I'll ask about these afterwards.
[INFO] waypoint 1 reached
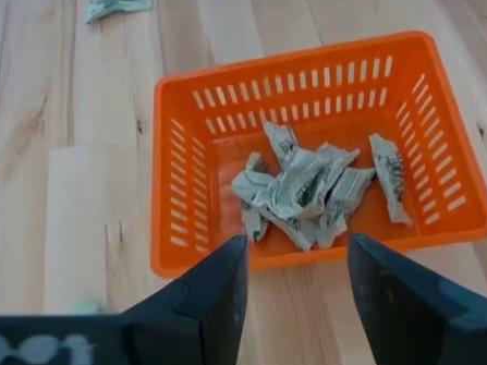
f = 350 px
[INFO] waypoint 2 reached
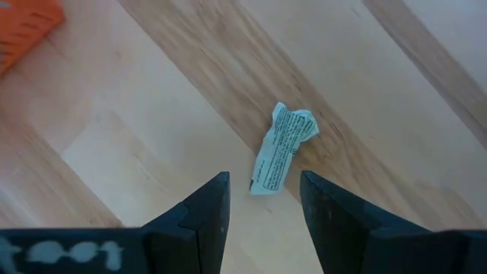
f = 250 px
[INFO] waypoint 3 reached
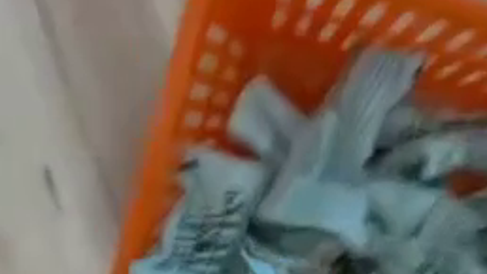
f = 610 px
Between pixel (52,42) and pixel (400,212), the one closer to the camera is pixel (400,212).
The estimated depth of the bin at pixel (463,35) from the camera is 146 millimetres.
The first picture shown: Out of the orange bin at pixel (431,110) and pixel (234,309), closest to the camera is pixel (234,309).
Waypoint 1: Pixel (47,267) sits 241 millimetres from the camera.
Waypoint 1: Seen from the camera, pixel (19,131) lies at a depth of 292 millimetres.
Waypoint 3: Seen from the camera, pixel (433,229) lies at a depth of 163 millimetres.
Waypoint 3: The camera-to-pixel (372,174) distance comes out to 161 millimetres.
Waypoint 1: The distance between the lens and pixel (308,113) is 227 millimetres.
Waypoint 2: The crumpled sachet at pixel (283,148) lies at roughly 124 millimetres from the camera.
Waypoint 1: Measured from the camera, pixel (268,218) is 203 millimetres away.
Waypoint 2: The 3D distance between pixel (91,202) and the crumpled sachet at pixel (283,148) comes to 117 millimetres.
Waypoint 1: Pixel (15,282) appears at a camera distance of 242 millimetres.
